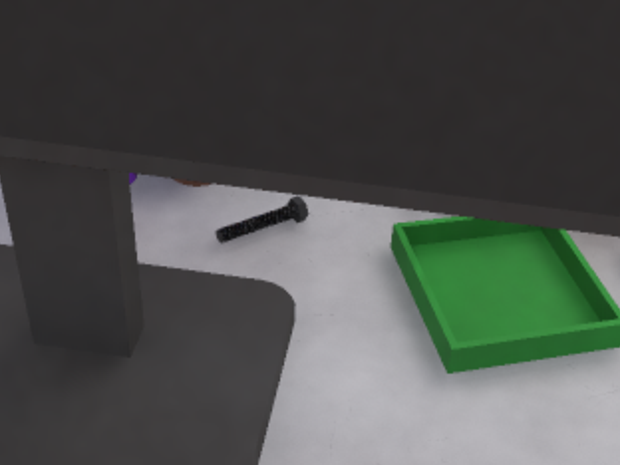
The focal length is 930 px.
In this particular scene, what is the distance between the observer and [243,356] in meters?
0.524

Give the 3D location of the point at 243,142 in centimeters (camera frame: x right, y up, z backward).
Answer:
(-2.9, 3.9, -40.6)

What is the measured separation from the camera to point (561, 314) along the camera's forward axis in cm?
56.9

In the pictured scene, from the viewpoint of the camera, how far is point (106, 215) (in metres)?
0.459

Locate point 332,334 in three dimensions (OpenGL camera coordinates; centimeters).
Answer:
(1.4, -6.1, -55.3)

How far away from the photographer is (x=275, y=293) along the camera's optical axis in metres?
0.565

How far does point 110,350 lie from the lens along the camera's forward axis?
0.519 meters

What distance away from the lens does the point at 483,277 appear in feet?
1.948

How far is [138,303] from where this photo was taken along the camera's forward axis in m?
0.521

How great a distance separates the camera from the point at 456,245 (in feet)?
2.027

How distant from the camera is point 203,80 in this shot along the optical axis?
391 millimetres
